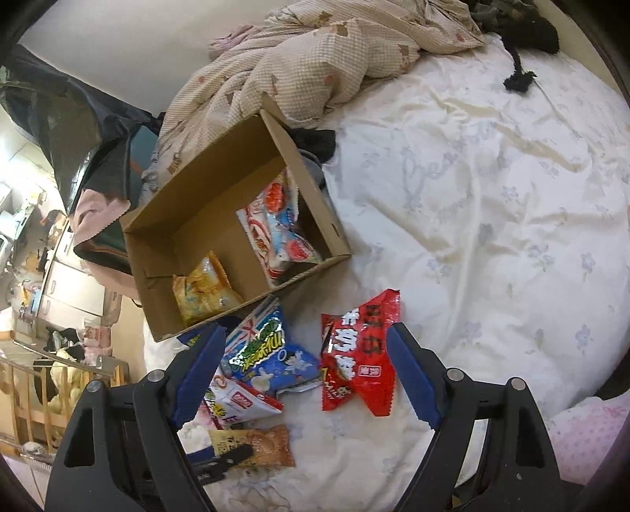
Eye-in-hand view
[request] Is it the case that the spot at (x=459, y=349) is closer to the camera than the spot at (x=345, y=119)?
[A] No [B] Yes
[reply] B
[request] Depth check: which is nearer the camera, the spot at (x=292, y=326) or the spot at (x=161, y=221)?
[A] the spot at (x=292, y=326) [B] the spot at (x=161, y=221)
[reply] A
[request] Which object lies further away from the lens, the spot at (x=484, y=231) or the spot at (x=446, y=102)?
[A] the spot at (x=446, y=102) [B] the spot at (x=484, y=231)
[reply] A
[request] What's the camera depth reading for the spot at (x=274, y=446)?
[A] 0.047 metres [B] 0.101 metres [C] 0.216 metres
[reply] C
